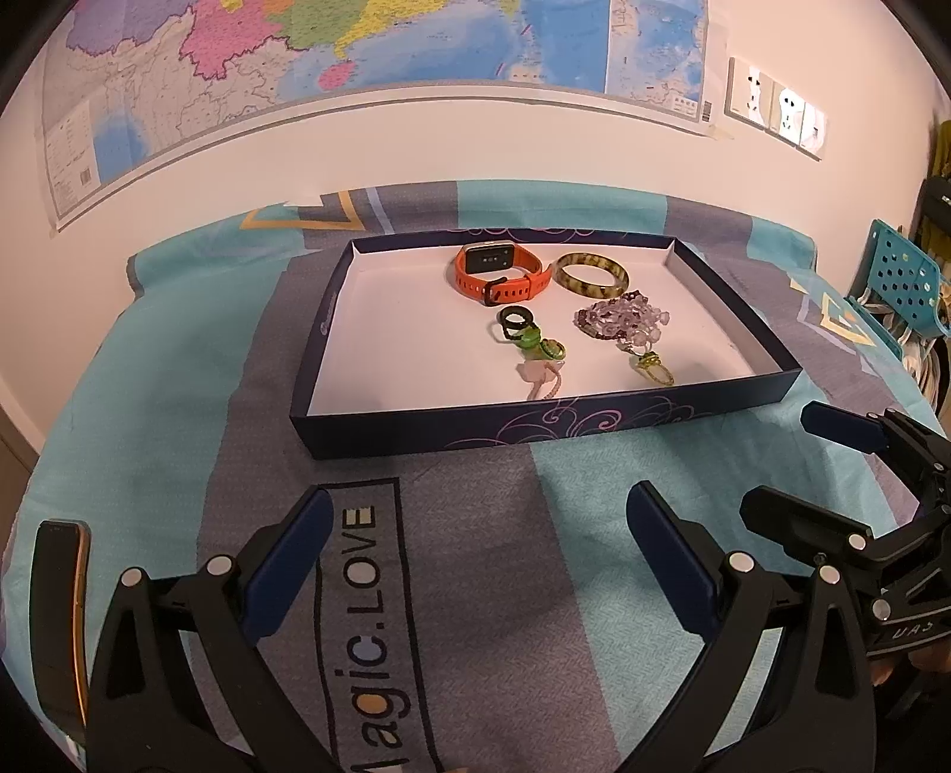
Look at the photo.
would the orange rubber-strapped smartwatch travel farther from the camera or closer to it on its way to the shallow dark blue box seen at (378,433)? closer
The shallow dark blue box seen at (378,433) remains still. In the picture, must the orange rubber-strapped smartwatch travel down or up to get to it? down
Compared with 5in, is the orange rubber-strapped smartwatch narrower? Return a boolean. true
